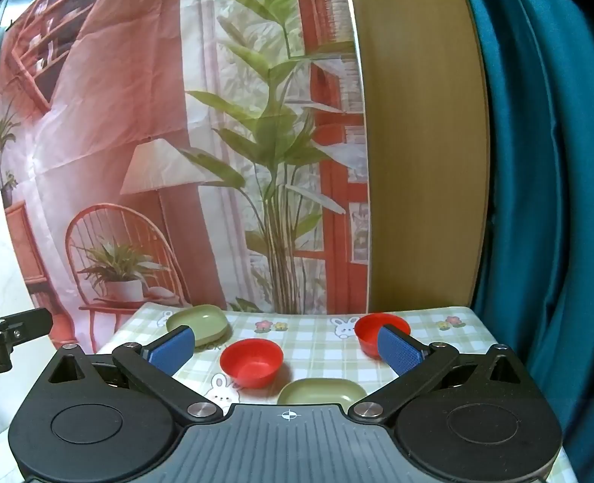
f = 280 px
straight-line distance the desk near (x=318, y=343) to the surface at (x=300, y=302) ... 0.172 m
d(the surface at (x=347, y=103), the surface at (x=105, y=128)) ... 0.591 m
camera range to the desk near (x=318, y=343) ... 0.580 m
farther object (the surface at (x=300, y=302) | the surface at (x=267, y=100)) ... the surface at (x=300, y=302)
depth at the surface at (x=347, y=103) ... 0.550 m
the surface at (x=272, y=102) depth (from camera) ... 0.555 m
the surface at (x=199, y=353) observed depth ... 0.556 m
